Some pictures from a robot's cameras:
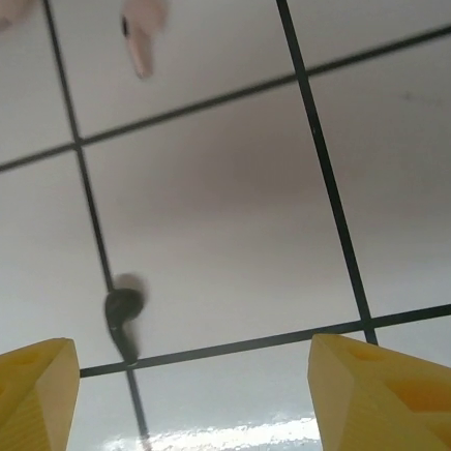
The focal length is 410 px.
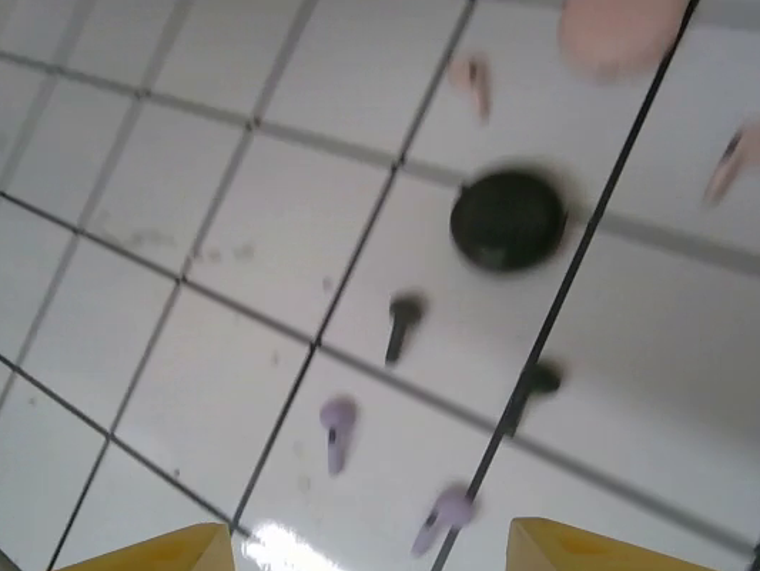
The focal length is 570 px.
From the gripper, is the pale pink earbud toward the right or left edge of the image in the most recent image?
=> right
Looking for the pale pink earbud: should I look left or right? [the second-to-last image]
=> left
